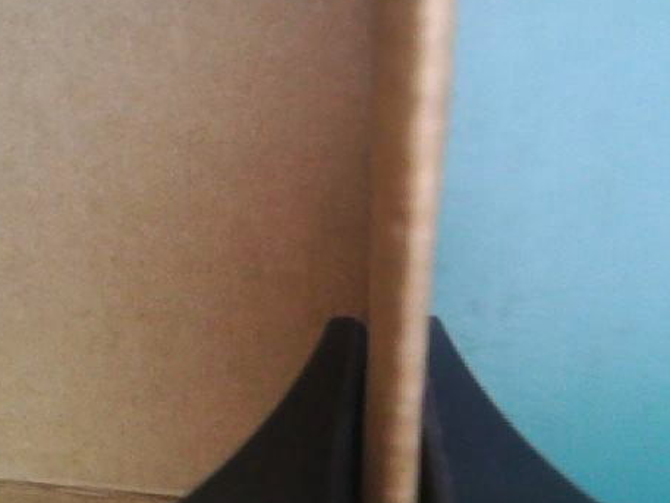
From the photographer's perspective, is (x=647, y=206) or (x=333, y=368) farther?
(x=647, y=206)

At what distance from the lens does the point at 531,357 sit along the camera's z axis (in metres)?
0.236

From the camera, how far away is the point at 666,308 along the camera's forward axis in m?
0.237

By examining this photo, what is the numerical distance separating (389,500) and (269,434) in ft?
0.051

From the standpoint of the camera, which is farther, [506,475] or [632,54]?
[632,54]

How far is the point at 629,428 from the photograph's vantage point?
0.242 meters

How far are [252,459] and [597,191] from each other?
179 millimetres

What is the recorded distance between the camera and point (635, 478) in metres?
0.245

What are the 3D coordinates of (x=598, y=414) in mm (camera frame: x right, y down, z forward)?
(87, 53, 240)

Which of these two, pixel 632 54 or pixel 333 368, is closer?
pixel 333 368

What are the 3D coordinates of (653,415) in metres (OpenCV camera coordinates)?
(0.105, 0.054, 0.242)

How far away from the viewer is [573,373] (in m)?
0.238

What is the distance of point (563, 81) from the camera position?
8.73 inches

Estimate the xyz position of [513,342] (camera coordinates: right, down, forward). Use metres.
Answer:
(0.058, 0.029, 0.235)

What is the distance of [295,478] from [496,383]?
17.1 centimetres

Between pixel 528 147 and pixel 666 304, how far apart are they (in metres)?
0.070

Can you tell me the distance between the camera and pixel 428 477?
7.9cm

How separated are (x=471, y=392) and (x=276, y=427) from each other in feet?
0.084

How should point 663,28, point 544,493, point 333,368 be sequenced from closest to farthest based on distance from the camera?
1. point 544,493
2. point 333,368
3. point 663,28

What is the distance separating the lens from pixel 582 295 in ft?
0.767

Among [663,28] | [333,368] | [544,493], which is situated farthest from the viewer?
[663,28]

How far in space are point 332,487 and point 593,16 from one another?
19.1 centimetres

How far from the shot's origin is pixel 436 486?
76 millimetres
